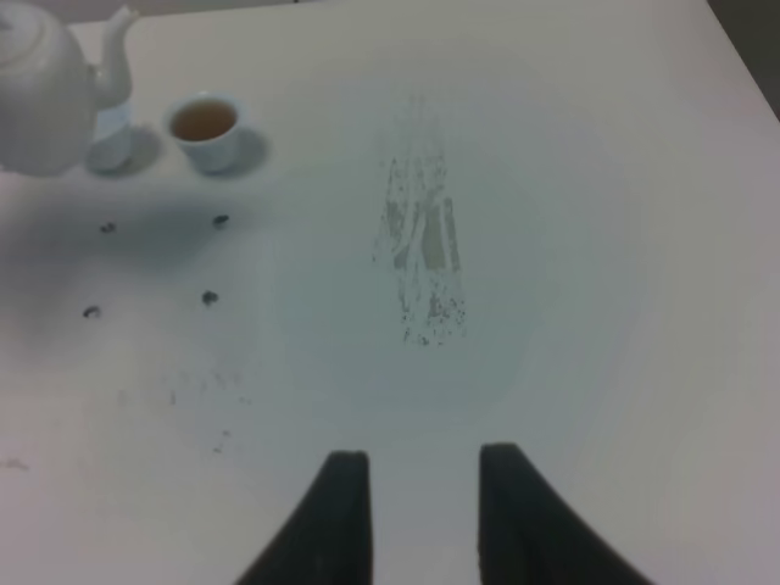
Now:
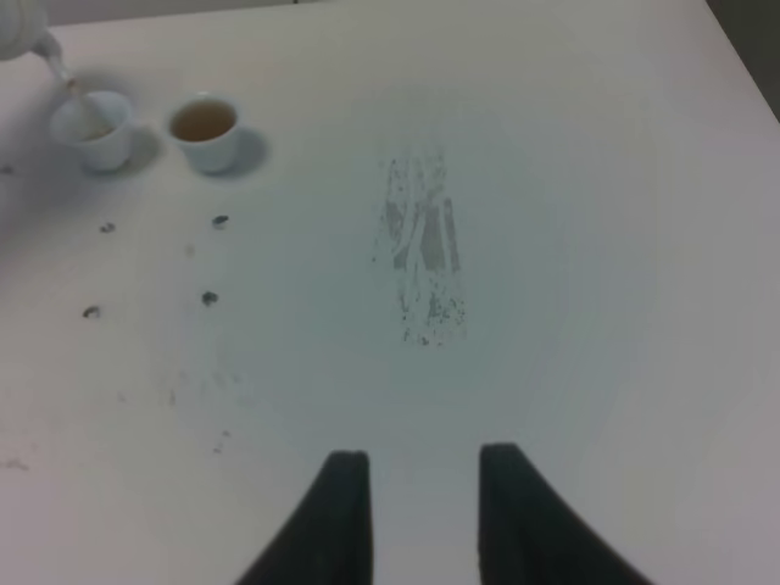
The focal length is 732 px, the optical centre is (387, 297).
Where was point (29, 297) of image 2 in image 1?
[29, 297]
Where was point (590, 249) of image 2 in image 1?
[591, 249]
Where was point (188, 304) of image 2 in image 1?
[188, 304]
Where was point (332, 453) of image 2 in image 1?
[331, 454]
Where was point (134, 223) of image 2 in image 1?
[134, 223]
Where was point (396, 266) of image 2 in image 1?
[396, 266]
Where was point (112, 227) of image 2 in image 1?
[113, 226]
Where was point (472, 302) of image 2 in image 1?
[472, 302]
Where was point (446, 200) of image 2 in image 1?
[447, 199]
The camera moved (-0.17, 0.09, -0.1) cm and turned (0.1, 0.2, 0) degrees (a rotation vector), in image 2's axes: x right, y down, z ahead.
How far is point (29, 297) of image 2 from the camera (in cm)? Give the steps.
In image 1: (29, 297)
Lens distortion: small
Without the rotation = (29, 297) rotated by (-0.1, -0.2, 0) degrees = (26, 298)
Parallax in x = 26 − 29 = -3 px, too small to triangulate
Depth ≈ 46.8 cm
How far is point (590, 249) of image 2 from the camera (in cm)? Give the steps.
In image 1: (591, 249)
Lens distortion: small
Without the rotation = (591, 249) rotated by (-0.1, -0.2, 0) degrees = (588, 250)
Parallax in x = 588 − 590 = -2 px, too small to triangulate
Depth ≈ 46.8 cm
